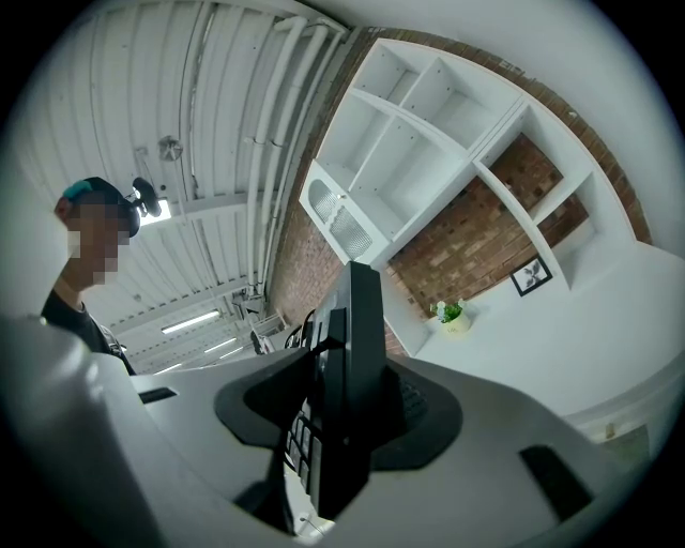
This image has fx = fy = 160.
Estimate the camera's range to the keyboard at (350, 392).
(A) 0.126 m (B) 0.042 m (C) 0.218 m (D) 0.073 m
D
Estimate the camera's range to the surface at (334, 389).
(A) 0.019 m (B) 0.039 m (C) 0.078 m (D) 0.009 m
C
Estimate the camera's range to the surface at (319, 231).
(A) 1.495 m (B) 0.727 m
A
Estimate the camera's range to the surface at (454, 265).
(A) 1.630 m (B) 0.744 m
B
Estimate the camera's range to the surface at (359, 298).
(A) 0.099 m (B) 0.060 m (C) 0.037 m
A
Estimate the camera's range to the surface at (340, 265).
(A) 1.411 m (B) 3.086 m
A
